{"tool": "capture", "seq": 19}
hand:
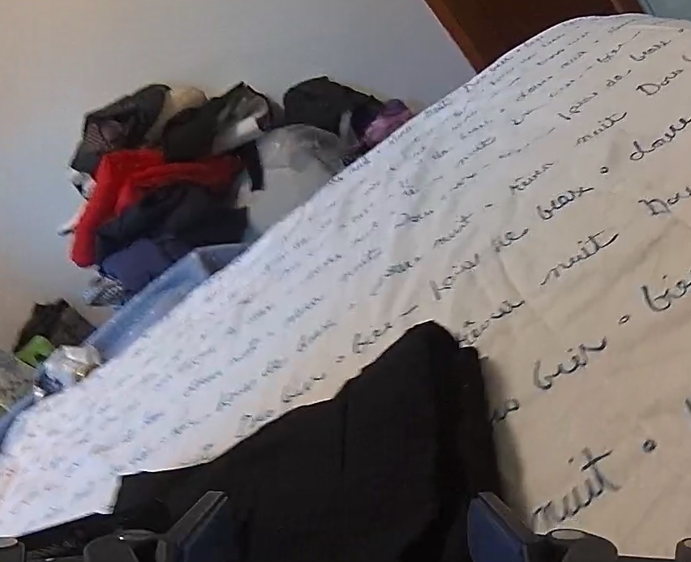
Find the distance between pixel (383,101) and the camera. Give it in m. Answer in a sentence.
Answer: The depth is 2.44 m.
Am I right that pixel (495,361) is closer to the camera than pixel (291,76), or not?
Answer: Yes
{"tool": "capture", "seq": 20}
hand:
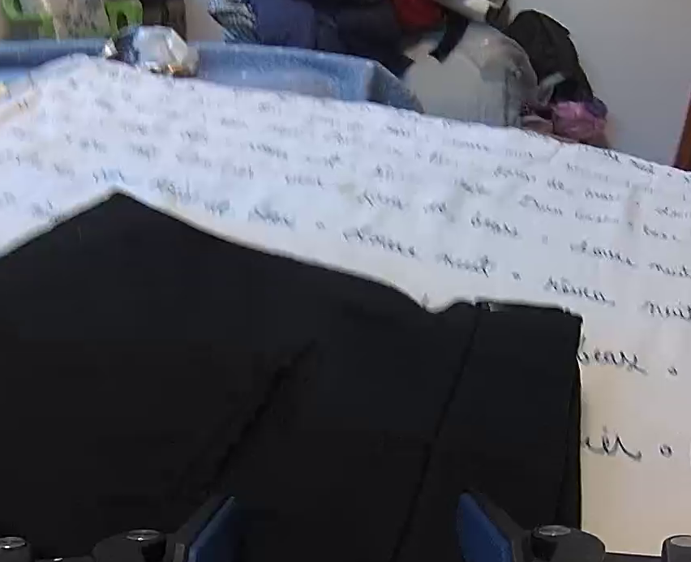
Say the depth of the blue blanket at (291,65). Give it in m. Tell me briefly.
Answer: 1.03 m.
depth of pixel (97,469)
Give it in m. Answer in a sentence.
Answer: The camera is 0.17 m from pixel (97,469).
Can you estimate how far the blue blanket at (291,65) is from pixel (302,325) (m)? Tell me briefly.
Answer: approx 0.89 m
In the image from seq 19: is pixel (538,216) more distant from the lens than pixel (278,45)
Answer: No
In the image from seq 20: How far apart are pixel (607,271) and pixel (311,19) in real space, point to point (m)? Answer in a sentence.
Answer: My estimate is 1.57 m.
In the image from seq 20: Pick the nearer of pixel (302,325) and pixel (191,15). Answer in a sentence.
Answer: Pixel (302,325) is closest.
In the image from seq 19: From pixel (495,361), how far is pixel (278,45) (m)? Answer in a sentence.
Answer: The distance is about 2.36 m.
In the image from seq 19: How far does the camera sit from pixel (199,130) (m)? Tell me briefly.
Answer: 2.14 m from the camera.
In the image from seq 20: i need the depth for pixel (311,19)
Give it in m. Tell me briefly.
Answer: Close to 1.70 m.
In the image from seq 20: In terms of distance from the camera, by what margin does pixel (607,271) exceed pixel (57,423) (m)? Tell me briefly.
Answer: About 0.18 m further away.
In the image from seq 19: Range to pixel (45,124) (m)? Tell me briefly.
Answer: Approximately 2.50 m.
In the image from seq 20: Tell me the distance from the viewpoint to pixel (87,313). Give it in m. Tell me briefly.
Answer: About 0.24 m.
